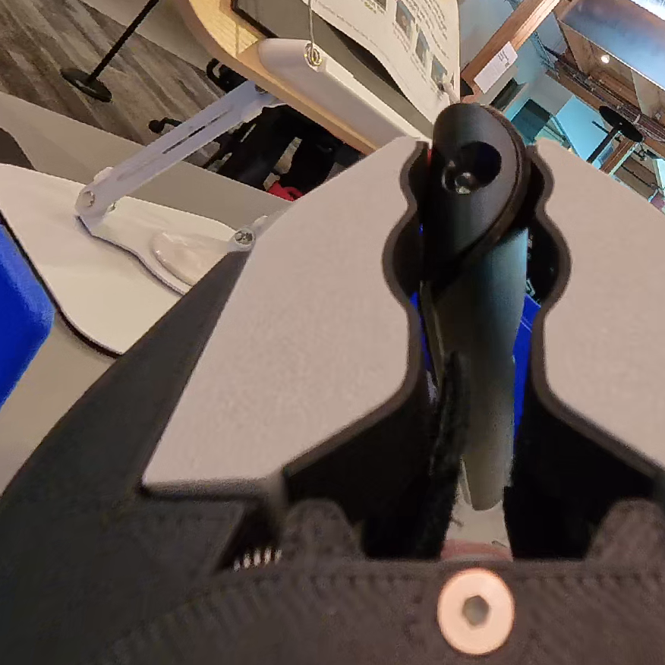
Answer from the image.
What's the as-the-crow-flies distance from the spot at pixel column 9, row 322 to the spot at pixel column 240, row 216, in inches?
19.1in
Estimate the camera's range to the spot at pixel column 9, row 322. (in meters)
0.162m
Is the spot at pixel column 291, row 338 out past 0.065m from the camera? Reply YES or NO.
YES
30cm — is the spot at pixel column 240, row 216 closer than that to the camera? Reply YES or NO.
NO
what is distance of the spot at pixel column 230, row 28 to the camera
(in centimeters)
28.3cm
